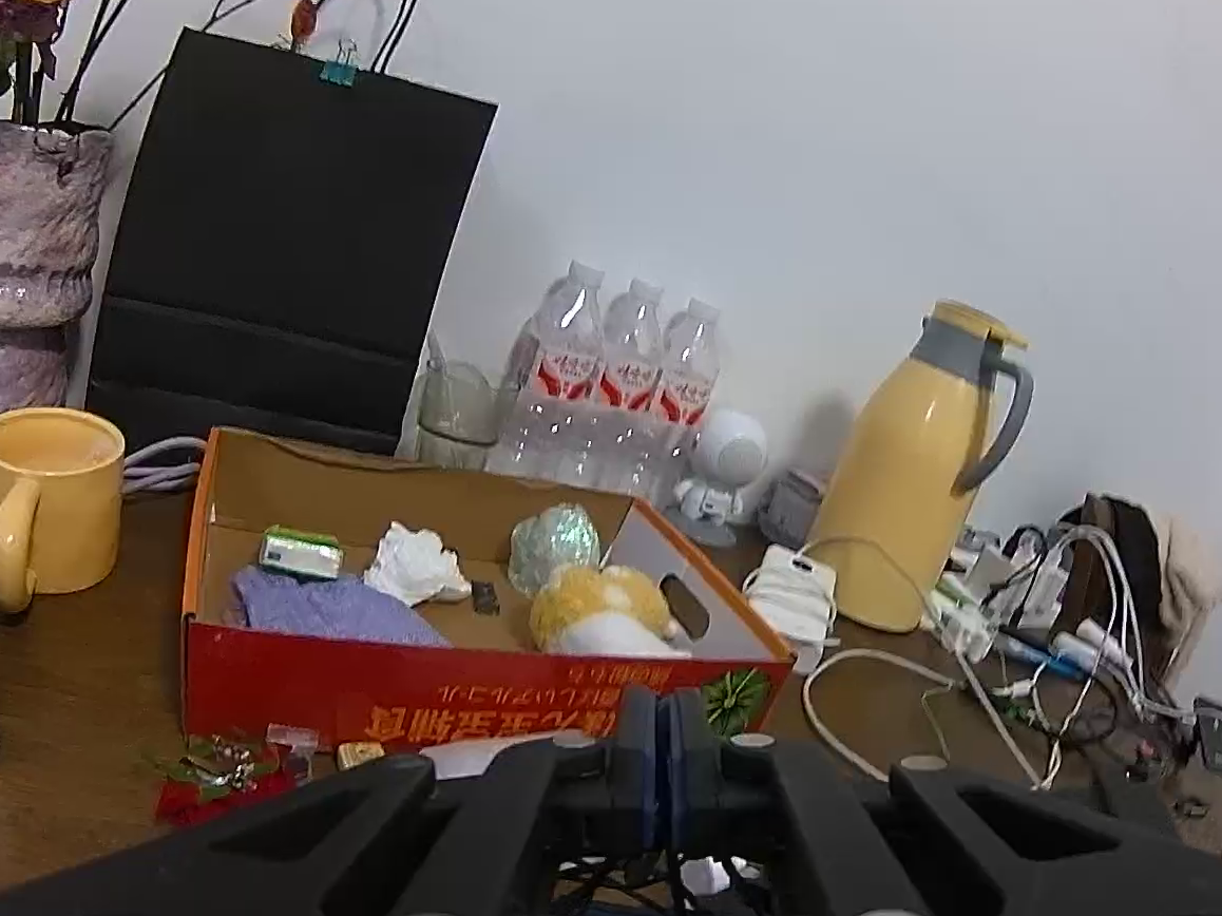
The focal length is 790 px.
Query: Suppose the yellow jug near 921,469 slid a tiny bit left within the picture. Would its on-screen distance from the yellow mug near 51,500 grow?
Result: no
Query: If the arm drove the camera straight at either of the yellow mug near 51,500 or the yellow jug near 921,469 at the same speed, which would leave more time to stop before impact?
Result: the yellow jug
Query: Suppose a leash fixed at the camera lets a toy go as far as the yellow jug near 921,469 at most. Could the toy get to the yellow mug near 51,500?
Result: yes
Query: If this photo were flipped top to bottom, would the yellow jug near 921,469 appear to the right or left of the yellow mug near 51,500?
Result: right
